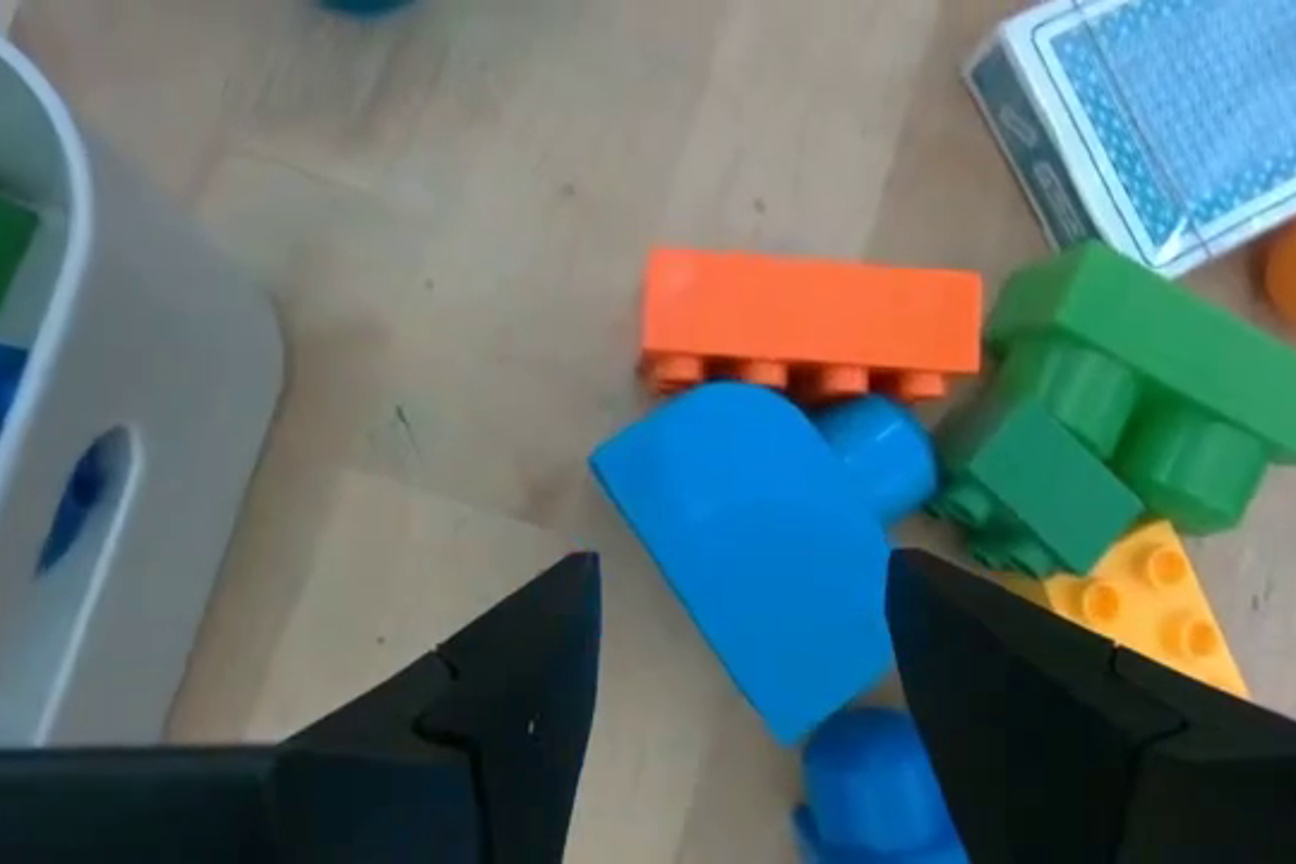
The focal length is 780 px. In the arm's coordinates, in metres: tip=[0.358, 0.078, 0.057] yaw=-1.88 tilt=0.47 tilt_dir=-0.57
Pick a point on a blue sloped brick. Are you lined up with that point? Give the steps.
Blue sloped brick: pixel (762, 553)
Going straight down, the gripper lands at: (704, 564)
Offset right in the picture ≈ 0.010 m
Offset up in the picture ≈ 0.002 m
Picture right, in the arm's axes = (cos(yaw), sin(yaw)) = (cos(-1.88), sin(-1.88)) = (-0.304, -0.953)
Picture up, in the arm's axes = (-sin(yaw), cos(yaw)) = (0.953, -0.304)
Move = offset right * picture right + offset up * picture up = 0.010 * (-0.304, -0.953) + 0.002 * (0.953, -0.304) = (-0.001, -0.010) m
Goal = tip + move = (0.358, 0.078) + (-0.001, -0.010) = (0.357, 0.068) m
Length of the move = sqrt((-0.001)^2 + (-0.010)^2) = 0.010 m
Lined up (within 0.02 m)? 0.010 < 0.02, so yes
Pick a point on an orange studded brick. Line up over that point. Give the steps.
Orange studded brick: pixel (807, 322)
Going straight down, the gripper lands at: (704, 564)
Offset right in the picture ≈ 0.020 m
Offset up in the picture ≈ 0.044 m
Picture right, in the arm's axes = (cos(yaw), sin(yaw)) = (cos(-1.88), sin(-1.88)) = (-0.304, -0.953)
Picture up, in the arm's axes = (-sin(yaw), cos(yaw)) = (0.953, -0.304)
Move = offset right * picture right + offset up * picture up = 0.020 * (-0.304, -0.953) + 0.044 * (0.953, -0.304) = (0.036, -0.032) m
Goal = tip + move = (0.358, 0.078) + (0.036, -0.032) = (0.394, 0.046) m
Length of the move = sqrt(0.036^2 + (-0.032)^2) = 0.048 m
Lined up already (within 0.02 m)? 0.048 >= 0.02, so no
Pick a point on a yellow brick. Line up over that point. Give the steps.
Yellow brick: pixel (1141, 610)
Going straight down, the gripper lands at: (704, 564)
Offset right in the picture ≈ 0.090 m
Offset up in the picture ≈ -0.010 m
Picture right, in the arm's axes = (cos(yaw), sin(yaw)) = (cos(-1.88), sin(-1.88)) = (-0.304, -0.953)
Picture up, in the arm's axes = (-sin(yaw), cos(yaw)) = (0.953, -0.304)
Move = offset right * picture right + offset up * picture up = 0.090 * (-0.304, -0.953) + (-0.010) * (0.953, -0.304) = (-0.037, -0.083) m
Goal = tip + move = (0.358, 0.078) + (-0.037, -0.083) = (0.321, -0.005) m
Length of the move = sqrt((-0.037)^2 + (-0.083)^2) = 0.091 m
Lined up already (within 0.02 m)? 0.091 >= 0.02, so no
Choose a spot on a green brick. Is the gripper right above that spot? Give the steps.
Green brick: pixel (1129, 402)
Going straight down, the gripper lands at: (704, 564)
Offset right in the picture ≈ 0.087 m
Offset up in the picture ≈ 0.031 m
Picture right, in the arm's axes = (cos(yaw), sin(yaw)) = (cos(-1.88), sin(-1.88)) = (-0.304, -0.953)
Picture up, in the arm's axes = (-sin(yaw), cos(yaw)) = (0.953, -0.304)
Move = offset right * picture right + offset up * picture up = 0.087 * (-0.304, -0.953) + 0.031 * (0.953, -0.304) = (0.003, -0.092) m
Goal = tip + move = (0.358, 0.078) + (0.003, -0.092) = (0.361, -0.014) m
Length of the move = sqrt(0.003^2 + (-0.092)^2) = 0.092 m
Lined up (within 0.02 m)? 0.092 >= 0.02, so no
